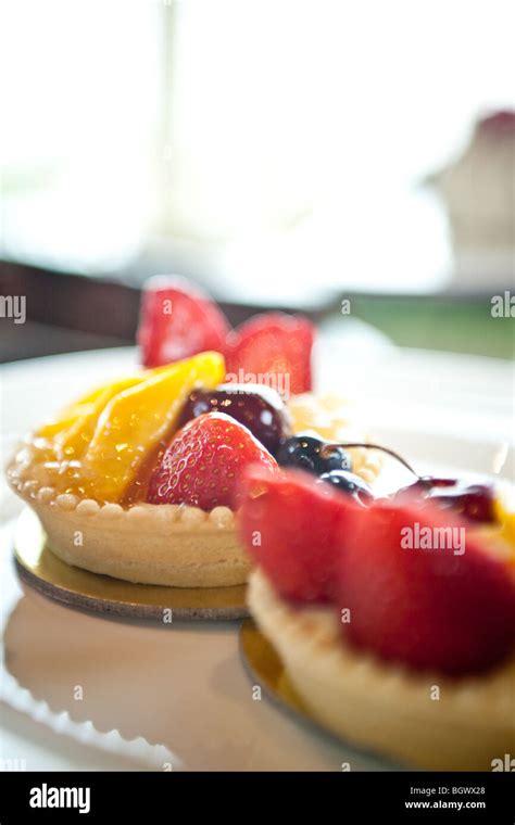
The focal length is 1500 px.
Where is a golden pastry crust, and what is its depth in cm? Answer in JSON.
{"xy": [136, 536], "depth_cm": 40.2}
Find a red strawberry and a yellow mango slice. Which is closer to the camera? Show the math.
Red strawberry: at (292, 531), depth: about 32.7 cm
Yellow mango slice: at (141, 422), depth: about 41.7 cm
Comparison: 32.7 < 41.7
Answer: red strawberry
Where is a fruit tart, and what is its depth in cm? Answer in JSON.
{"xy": [180, 445], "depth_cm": 40.0}
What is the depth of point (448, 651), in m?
0.314
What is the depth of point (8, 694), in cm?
35.7
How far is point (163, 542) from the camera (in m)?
0.401
